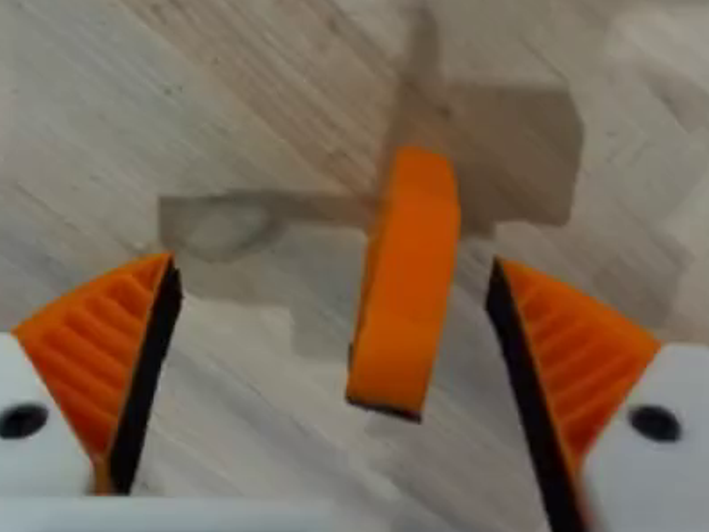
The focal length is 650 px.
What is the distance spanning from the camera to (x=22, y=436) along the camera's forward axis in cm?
14.2

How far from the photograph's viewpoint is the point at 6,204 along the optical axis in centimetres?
24.8

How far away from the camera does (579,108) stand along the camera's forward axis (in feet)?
0.710

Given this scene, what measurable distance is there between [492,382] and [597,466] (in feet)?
0.419

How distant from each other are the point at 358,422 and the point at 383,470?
2.7cm

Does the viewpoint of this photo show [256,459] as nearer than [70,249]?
No

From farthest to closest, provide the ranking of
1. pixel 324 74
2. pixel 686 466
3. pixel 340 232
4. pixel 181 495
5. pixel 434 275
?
pixel 181 495
pixel 340 232
pixel 324 74
pixel 434 275
pixel 686 466

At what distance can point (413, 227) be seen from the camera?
169 mm

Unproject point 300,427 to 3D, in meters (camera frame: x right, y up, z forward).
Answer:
(-0.023, -0.069, 0.280)

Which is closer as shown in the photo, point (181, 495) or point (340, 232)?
point (340, 232)

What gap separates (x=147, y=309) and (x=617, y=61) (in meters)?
0.163

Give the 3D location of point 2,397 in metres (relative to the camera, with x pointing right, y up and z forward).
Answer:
(-0.080, -0.030, 0.146)

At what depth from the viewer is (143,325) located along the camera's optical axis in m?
0.176

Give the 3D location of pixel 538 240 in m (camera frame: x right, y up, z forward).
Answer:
(0.065, 0.009, 0.236)

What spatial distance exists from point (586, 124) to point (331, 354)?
12.7 cm

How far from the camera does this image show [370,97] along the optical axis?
0.722 ft

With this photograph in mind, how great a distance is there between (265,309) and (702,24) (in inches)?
6.99

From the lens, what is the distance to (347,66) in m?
0.216

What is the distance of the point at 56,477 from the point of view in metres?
0.126

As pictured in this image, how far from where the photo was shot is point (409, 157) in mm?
217

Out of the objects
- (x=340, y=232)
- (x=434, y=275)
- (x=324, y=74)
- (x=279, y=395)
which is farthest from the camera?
(x=279, y=395)

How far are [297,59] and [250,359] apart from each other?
122 millimetres
